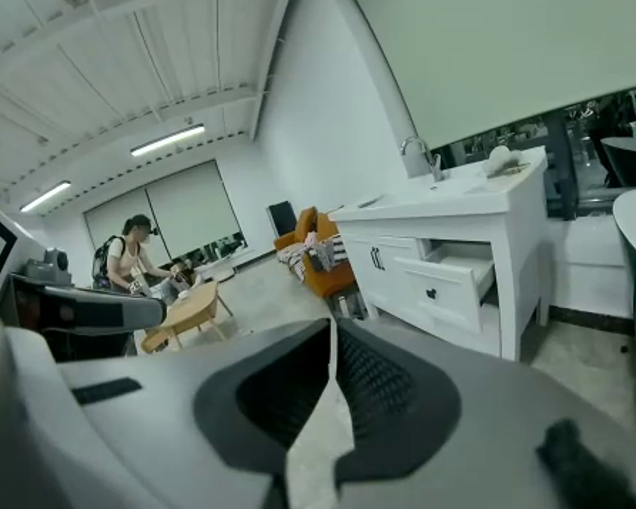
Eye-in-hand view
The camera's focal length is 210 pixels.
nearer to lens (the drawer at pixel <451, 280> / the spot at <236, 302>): drawer at pixel <451, 280>
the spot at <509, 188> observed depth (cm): 37
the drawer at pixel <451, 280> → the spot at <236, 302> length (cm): 294
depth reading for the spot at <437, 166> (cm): 89
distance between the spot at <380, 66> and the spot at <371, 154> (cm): 64
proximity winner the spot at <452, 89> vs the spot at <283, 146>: spot at <452, 89>
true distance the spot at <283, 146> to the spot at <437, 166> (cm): 289
